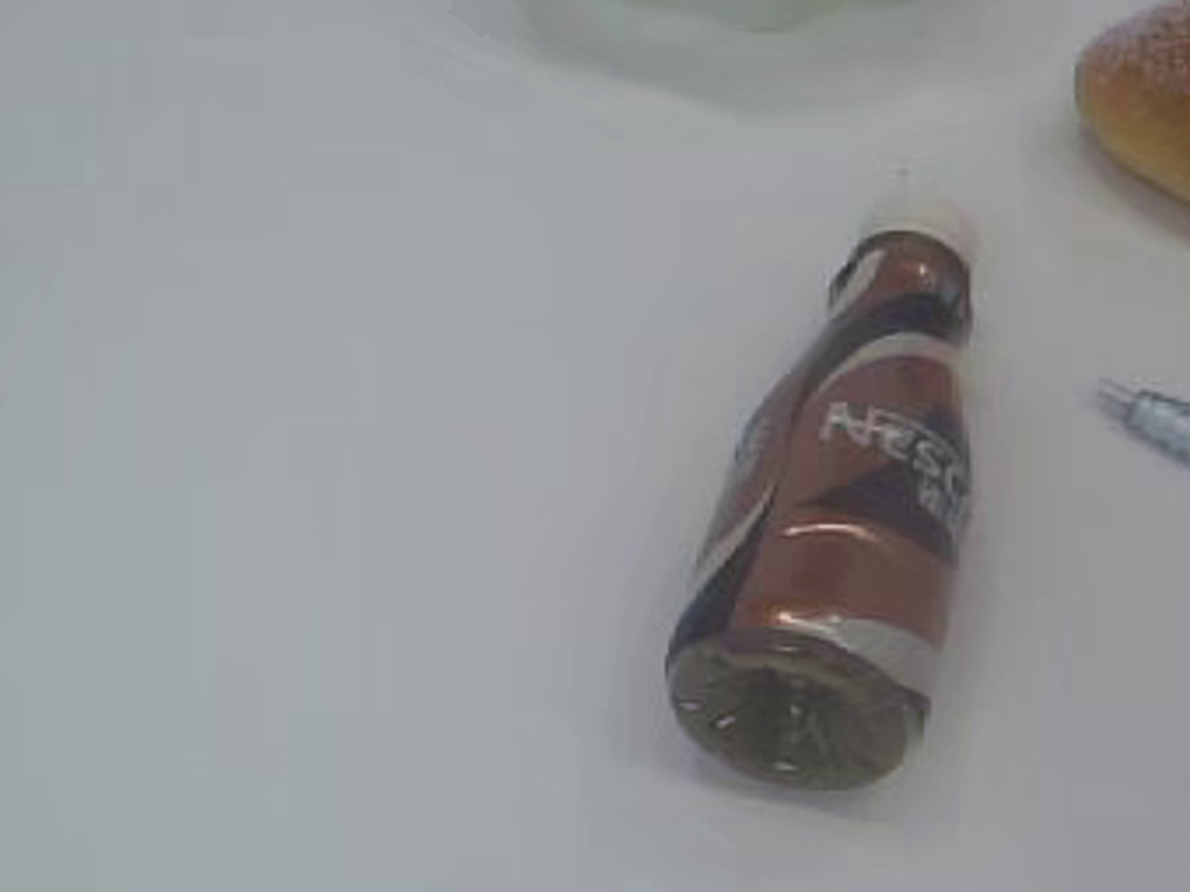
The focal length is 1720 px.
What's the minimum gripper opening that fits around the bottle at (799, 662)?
~54 mm
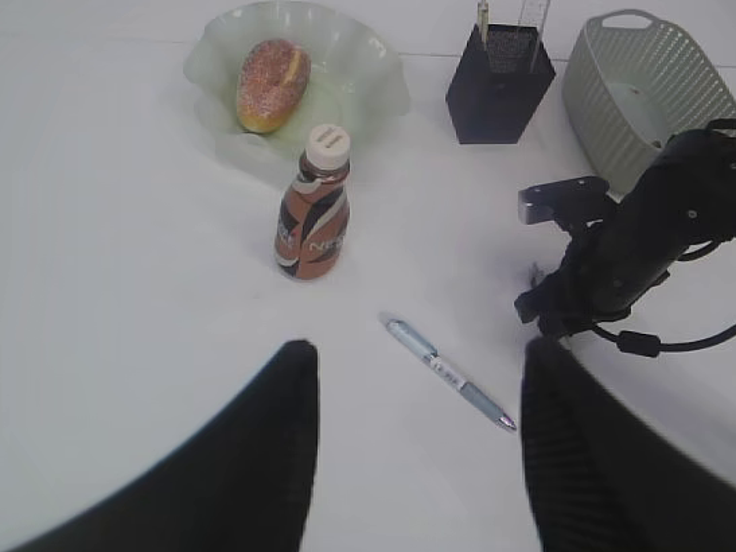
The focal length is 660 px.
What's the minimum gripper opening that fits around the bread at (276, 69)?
~61 mm
